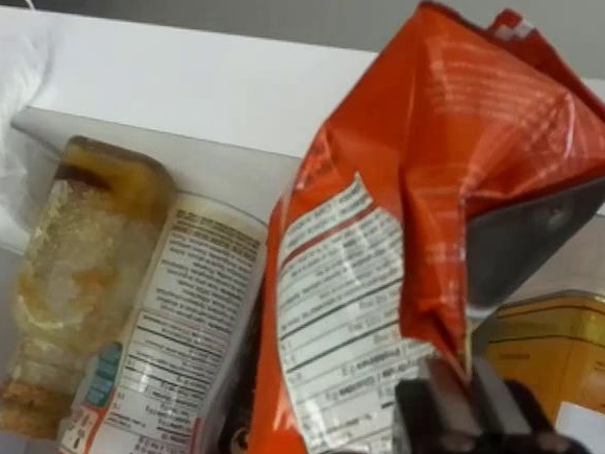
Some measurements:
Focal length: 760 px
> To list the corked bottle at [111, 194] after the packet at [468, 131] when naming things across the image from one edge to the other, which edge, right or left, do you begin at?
right
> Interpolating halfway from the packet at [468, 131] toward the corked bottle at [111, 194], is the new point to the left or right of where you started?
left
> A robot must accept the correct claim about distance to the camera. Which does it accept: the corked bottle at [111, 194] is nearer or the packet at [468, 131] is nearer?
the packet is nearer
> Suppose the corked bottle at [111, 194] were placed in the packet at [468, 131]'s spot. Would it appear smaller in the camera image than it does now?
no
